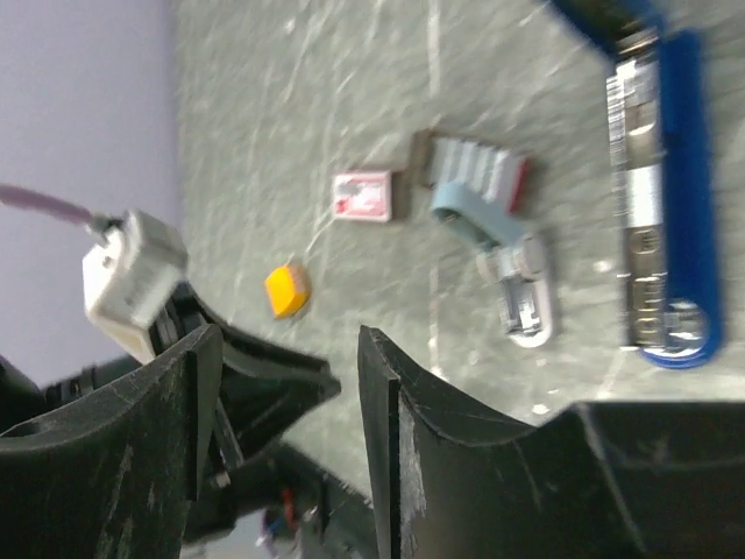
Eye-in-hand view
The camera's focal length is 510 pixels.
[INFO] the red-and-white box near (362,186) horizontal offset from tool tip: right by 5 centimetres
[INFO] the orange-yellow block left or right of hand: left
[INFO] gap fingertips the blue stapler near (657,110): 19 centimetres
